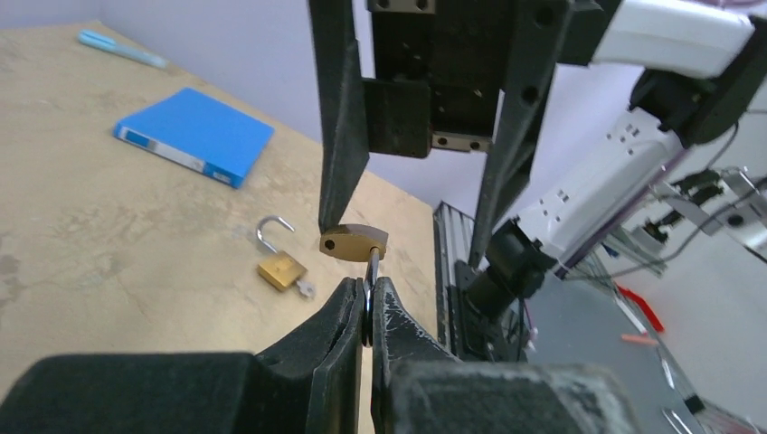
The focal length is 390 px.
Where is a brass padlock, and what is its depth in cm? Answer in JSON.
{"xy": [350, 240], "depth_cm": 18.8}
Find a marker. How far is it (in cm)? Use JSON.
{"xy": [94, 40], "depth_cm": 60.9}
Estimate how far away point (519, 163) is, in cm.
20.4
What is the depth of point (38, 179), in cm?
37.6
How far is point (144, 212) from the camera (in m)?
0.41
